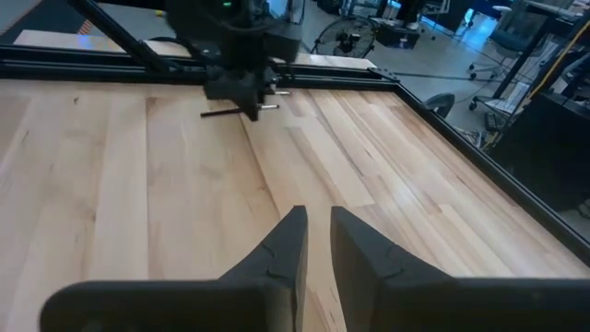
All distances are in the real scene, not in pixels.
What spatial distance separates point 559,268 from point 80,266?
535 mm

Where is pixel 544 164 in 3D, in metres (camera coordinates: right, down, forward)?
(1.677, -0.021, 1.976)

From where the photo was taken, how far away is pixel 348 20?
270.0cm

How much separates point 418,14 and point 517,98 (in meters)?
2.112

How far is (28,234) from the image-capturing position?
261 millimetres

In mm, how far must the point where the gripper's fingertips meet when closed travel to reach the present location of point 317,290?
200

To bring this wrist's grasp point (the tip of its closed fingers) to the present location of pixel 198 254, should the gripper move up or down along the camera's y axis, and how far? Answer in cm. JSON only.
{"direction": "down", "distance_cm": 6.3}

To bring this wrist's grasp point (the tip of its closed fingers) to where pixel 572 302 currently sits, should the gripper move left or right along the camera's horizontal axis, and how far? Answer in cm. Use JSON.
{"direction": "right", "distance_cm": 2.3}

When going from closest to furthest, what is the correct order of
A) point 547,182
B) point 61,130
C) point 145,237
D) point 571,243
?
1. point 145,237
2. point 61,130
3. point 571,243
4. point 547,182

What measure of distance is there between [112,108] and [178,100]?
92 millimetres

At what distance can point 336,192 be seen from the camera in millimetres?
392

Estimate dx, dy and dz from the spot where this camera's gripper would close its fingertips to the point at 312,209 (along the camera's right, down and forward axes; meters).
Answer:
(0.013, 0.032, 0.250)

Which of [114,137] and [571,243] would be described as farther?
[571,243]

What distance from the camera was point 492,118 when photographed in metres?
2.764

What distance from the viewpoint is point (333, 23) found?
2651 millimetres

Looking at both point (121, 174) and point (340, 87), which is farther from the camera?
point (340, 87)

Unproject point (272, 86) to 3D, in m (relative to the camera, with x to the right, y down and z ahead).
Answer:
(-0.037, -0.149, 0.548)

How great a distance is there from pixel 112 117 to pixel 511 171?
2.536 meters

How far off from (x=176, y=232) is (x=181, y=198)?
0.045 metres

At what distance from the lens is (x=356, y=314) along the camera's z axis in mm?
79

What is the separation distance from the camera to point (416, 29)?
3.885 metres

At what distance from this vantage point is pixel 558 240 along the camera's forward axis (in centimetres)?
41.9

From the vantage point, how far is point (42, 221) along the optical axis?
273 millimetres

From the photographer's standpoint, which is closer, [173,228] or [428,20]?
[173,228]

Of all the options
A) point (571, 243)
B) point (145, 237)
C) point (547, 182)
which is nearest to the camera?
point (145, 237)

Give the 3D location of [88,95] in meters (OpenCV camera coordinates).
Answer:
(-0.293, -0.104, 0.429)

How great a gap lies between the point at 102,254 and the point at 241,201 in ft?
0.463
